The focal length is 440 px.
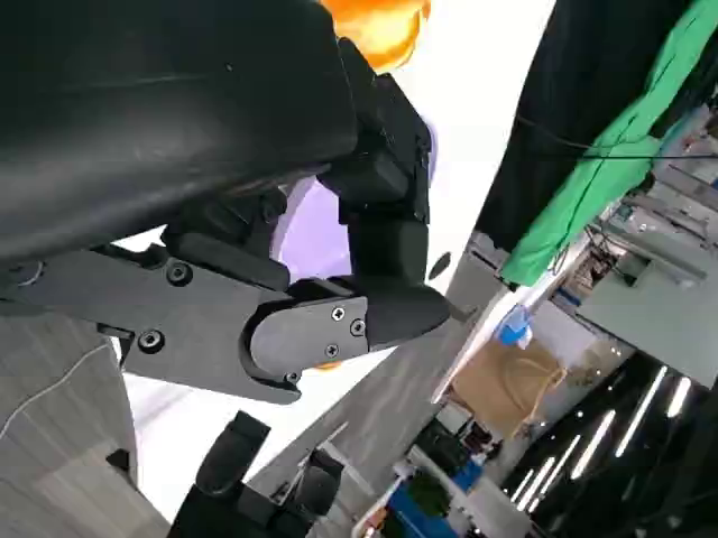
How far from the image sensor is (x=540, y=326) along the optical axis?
5.753 meters

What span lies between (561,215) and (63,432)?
1.445 meters

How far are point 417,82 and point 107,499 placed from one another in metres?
1.933

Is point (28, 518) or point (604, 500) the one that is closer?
point (28, 518)

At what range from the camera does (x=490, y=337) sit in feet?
4.424

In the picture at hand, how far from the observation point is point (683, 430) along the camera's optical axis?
12.050 feet

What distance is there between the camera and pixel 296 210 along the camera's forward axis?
0.304 m

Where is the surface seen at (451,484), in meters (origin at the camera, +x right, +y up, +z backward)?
(1.043, -2.594, -5.299)

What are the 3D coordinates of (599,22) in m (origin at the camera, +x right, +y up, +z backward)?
(0.328, 0.348, -0.610)

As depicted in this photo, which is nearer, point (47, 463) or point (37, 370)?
point (37, 370)

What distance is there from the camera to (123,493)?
172.0 centimetres

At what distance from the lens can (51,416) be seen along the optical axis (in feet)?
3.947

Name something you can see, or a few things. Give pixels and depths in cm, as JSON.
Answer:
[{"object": "plate", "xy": [309, 240], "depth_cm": 37.0}]

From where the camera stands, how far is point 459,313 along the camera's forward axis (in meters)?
1.273

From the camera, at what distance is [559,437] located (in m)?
5.114

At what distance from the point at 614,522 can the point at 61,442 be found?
14.070ft

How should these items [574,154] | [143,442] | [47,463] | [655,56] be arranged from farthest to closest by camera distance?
1. [47,463]
2. [574,154]
3. [655,56]
4. [143,442]

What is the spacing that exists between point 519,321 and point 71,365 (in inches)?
48.73
